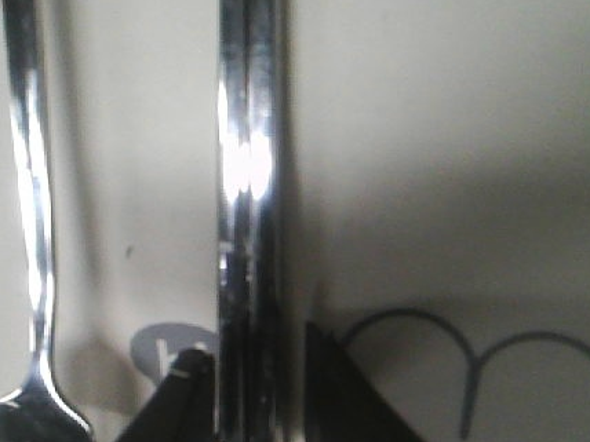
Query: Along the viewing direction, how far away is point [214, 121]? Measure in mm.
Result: Close to 119mm.
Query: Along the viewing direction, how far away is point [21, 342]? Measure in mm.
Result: Close to 147mm.
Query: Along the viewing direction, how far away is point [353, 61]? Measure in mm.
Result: Close to 109mm.
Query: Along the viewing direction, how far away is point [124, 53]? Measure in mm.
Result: Close to 120mm.
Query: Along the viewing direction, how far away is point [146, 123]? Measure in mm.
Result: Close to 123mm.
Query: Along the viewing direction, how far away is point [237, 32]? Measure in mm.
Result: Close to 111mm.
